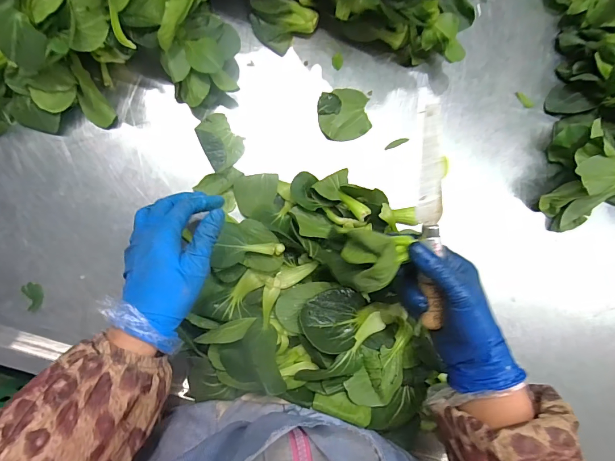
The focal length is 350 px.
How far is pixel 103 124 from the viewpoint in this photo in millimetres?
380

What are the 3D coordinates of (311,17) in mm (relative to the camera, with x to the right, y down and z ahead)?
(4, -237, 392)

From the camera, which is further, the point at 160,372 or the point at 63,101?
the point at 63,101

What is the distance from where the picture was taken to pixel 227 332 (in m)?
0.330

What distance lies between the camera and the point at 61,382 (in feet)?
0.799

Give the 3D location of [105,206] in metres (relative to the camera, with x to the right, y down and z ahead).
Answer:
(-0.222, -0.026, 0.388)

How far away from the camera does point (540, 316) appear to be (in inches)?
17.40

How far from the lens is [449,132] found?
42.5cm

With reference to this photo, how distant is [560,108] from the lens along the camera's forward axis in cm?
43.3

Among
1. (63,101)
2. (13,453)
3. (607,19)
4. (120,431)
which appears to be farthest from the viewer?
(607,19)

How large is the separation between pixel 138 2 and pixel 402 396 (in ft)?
1.518

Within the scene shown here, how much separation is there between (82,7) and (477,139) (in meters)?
0.427

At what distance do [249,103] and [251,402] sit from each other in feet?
1.077

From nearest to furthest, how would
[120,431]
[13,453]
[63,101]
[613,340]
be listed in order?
[13,453] → [120,431] → [63,101] → [613,340]

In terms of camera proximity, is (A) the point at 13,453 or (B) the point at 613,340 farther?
(B) the point at 613,340

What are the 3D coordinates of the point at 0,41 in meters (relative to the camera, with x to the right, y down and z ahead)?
(-0.265, -0.163, 0.305)

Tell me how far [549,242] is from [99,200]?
542 mm

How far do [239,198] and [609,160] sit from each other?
410 mm

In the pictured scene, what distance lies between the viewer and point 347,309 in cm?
35.8

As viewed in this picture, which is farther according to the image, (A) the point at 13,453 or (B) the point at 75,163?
(B) the point at 75,163

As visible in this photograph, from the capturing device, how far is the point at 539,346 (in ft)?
1.440

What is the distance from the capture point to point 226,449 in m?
0.224

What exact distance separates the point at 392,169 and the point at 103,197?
0.329 meters
